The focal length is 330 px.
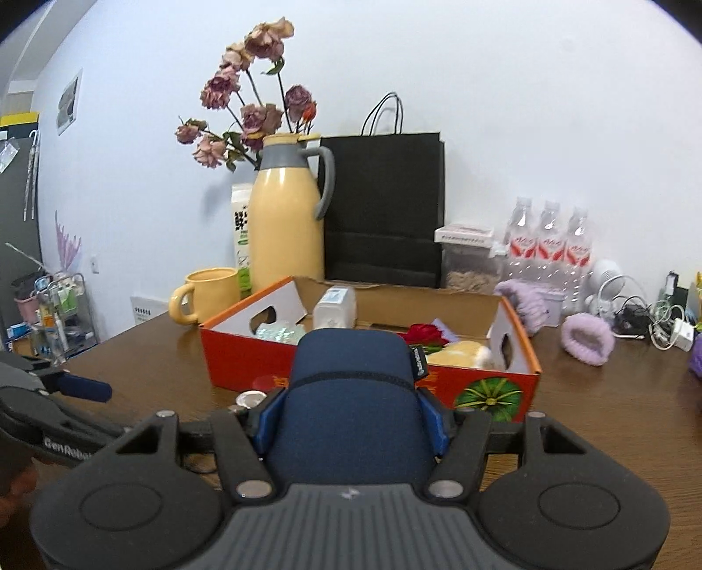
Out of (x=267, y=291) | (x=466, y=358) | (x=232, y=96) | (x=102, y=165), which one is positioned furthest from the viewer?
(x=102, y=165)

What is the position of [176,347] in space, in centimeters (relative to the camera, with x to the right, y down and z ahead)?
(-25.5, 4.4, 42.6)

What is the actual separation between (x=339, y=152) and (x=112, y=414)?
586mm

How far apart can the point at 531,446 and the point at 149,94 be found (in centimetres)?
139.2

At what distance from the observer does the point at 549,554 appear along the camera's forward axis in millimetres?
34

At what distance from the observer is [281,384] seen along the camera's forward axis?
305 millimetres

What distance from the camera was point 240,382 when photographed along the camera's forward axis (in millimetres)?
321

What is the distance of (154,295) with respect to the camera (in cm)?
111.0

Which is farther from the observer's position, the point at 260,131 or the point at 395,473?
the point at 260,131

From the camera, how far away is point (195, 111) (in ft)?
2.57

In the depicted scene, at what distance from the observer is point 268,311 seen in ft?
1.42

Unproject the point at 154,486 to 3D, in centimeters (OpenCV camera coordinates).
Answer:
(-3.9, 3.3, 4.9)

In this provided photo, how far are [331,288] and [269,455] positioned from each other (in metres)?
0.39

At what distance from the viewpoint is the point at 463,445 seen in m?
0.07

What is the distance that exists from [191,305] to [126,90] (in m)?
1.20

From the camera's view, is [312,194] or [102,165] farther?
[102,165]

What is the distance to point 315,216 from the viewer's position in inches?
20.95

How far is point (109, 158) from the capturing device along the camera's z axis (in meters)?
1.01

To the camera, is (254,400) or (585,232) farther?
(585,232)

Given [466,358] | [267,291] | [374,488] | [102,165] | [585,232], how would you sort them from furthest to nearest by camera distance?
[102,165] → [585,232] → [267,291] → [466,358] → [374,488]

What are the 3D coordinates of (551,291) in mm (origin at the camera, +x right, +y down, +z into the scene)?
(354, -45, 500)

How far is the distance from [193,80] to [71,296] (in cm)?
123.9

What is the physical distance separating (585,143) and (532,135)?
12.3 centimetres
